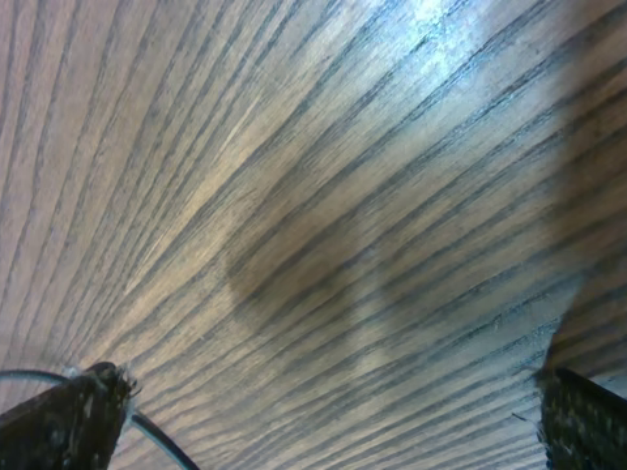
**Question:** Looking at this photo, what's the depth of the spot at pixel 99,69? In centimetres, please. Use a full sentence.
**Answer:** The camera sees the spot at pixel 99,69 at a depth of 11.8cm.

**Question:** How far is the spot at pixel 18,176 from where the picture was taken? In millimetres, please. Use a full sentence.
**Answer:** Relative to the camera, the spot at pixel 18,176 sits at a depth of 155mm.

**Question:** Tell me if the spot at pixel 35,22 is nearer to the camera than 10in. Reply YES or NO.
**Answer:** YES

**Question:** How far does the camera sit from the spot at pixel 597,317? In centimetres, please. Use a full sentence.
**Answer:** Relative to the camera, the spot at pixel 597,317 sits at a depth of 8.6cm.

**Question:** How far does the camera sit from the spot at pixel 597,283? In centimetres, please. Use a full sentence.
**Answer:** The z-distance from the camera to the spot at pixel 597,283 is 8.4cm.

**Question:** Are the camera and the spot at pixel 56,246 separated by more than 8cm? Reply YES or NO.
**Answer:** YES

